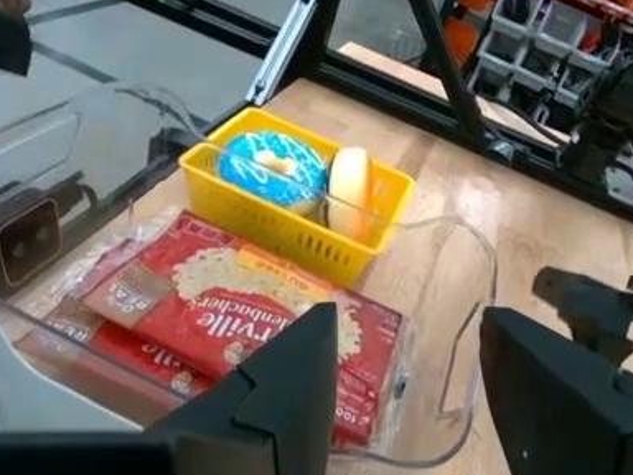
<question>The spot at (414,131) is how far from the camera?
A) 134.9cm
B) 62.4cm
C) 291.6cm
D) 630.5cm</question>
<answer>B</answer>
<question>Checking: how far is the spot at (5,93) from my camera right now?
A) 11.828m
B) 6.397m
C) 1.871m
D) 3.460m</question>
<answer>C</answer>
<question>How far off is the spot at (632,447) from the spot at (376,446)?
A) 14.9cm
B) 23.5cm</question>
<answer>B</answer>
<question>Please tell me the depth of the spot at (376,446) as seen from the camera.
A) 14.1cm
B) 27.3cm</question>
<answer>B</answer>
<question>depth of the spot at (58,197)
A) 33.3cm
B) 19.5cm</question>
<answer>A</answer>
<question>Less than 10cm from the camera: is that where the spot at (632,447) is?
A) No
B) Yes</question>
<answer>B</answer>
